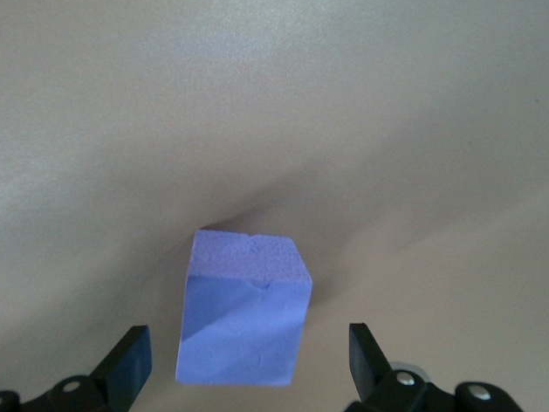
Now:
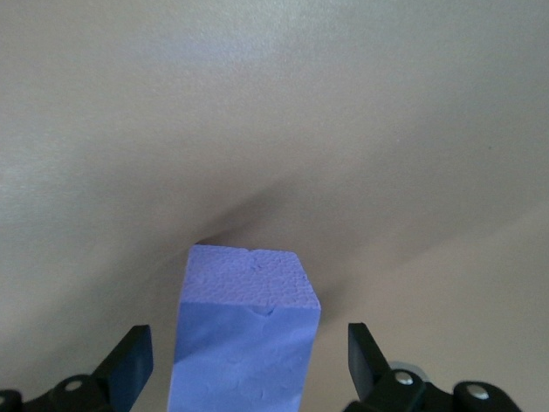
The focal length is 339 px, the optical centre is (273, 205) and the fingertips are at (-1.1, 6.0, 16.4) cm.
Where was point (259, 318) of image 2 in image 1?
[257, 291]
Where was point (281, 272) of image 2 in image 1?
[278, 254]
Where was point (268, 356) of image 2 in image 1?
[265, 326]
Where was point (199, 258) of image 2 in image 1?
[204, 241]
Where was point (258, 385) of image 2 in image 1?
[257, 352]
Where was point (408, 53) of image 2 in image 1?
[393, 56]
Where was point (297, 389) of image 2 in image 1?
[291, 356]
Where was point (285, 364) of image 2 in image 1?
[281, 333]
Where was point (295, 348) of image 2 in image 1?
[289, 319]
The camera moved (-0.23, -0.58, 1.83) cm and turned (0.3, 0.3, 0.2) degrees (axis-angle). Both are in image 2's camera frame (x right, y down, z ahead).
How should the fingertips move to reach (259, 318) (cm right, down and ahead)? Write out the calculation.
Match in image 1: (257, 291)
Lens distortion: small
With the camera's turn undone = (257, 291) rotated by (-0.3, -0.3, -0.2) degrees = (256, 293)
Shift in y = 293 - 318 = -25 px
Pixels from centre = 293 - 205 = 88 px
Depth = (focal length × move down - pixels from centre × move ahead) / shift = (339 × (-0.58) - 88 × 1.83) / (-25) = (-196.62 - 161.04) / (-25) = -357.66 / (-25) = 14.3 cm
Right of the camera = (x - centre x) × depth / focal length = (259 - 273) × 14.3 / 339 = -0.6 cm
Down from the camera = (y - centre y) × depth / focal length = (318 - 205) × 14.3 / 339 = 4.8 cm
From the fingertips = (right, down, depth) - fingertips = (-0.6, 4.8, 14.3) - (-1.1, 6.0, 16.4) = (0.5, -1.2, -2.1) cm
Between the fingers? maybe
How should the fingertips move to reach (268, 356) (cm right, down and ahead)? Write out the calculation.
Match in image 1: (265, 326)
Lens distortion: small
With the camera's turn undone = (265, 326) rotated by (-0.3, -0.3, -0.2) degrees = (264, 328)
Shift in y = 328 - 356 = -28 px
Pixels from centre = 328 - 205 = 123 px
Depth = (focal length × move down - pixels from centre × move ahead) / shift = (339 × (-0.58) - 123 × 1.83) / (-28) = (-196.62 - 225.09) / (-28) = -421.71 / (-28) = 15.1 cm
Right of the camera = (x - centre x) × depth / focal length = (268 - 273) × 15.1 / 339 = -0.2 cm
Down from the camera = (y - centre y) × depth / focal length = (356 - 205) × 15.1 / 339 = 6.7 cm
From the fingertips = (right, down, depth) - fingertips = (-0.2, 6.7, 15.1) - (-1.1, 6.0, 16.4) = (0.9, 0.7, -1.3) cm
Between the fingers? yes
